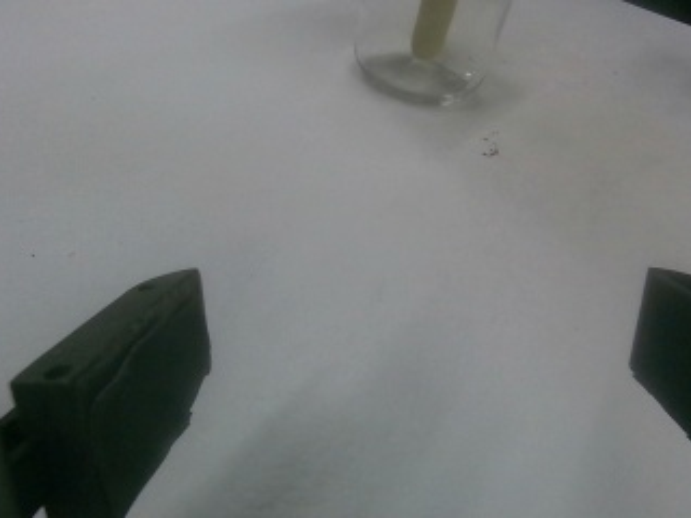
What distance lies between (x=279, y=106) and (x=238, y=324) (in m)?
0.144

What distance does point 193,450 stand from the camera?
0.132m

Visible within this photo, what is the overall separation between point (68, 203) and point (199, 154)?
0.193ft

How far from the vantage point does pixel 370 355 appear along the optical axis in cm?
15.9

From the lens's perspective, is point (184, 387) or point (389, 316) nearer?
point (184, 387)

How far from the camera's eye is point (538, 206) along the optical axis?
0.755 feet

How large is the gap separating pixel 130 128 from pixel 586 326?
0.727 feet

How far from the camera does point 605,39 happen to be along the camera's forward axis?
1.381 feet

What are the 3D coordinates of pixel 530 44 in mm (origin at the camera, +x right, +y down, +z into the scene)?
(155, -180, 382)

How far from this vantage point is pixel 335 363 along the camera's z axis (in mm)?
155

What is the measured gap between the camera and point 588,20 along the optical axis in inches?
17.86

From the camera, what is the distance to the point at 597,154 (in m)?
0.274

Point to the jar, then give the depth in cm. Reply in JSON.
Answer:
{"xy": [396, 70], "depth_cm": 26.9}

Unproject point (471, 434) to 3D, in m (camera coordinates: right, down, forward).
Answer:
(0.039, 0.055, 0.143)

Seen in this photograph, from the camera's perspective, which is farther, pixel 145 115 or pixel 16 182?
pixel 145 115

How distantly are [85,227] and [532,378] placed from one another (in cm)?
17.3

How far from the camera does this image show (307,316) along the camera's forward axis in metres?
0.167

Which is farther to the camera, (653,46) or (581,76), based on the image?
(653,46)
